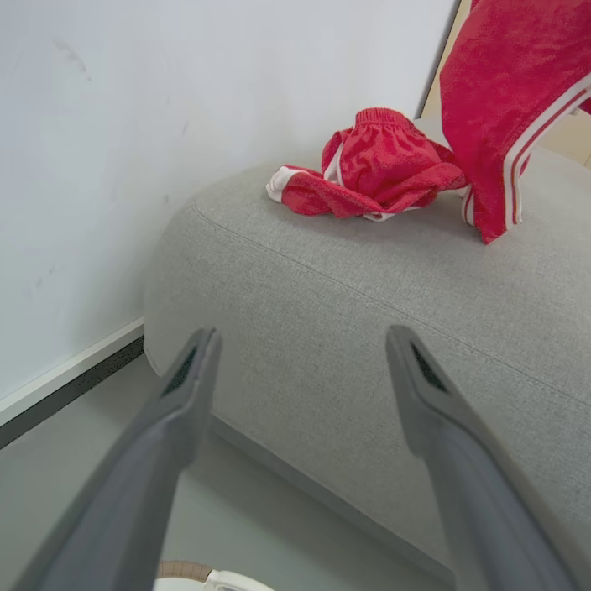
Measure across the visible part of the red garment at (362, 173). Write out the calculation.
Real size ≈ 14.3 cm
Endpoints: (293, 209), (429, 140)
Size in the image = √((429 - 293)² + (209 - 140)²) = 153 px
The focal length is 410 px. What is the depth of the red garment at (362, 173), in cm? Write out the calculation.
Depth = focal length · real size / size in the image = 410 · 14.3 / 153 = 38.3 cm
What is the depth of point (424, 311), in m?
0.350
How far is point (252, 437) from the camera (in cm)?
46.1
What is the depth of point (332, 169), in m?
0.388
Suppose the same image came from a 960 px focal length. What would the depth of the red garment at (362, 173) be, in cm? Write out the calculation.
Depth = focal length · real size / size in the image = 960 · 14.3 / 153 = 89.7 cm
